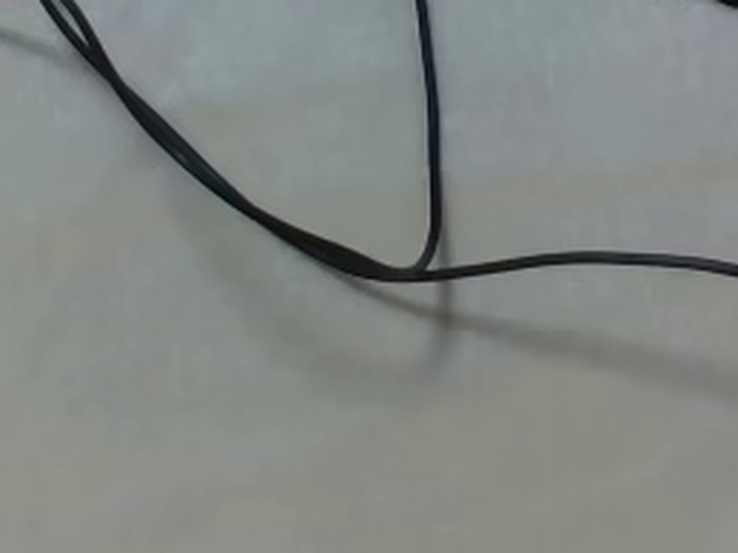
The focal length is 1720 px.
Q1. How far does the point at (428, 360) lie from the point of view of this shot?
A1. about 36.6 cm

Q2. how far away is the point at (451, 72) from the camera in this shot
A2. about 40.0 cm

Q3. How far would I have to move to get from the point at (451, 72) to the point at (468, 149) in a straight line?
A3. about 2.1 cm

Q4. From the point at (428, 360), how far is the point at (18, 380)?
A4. about 8.6 cm

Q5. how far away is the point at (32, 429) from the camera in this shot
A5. about 35.5 cm

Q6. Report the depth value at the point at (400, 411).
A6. about 36.1 cm

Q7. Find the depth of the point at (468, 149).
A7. about 39.1 cm

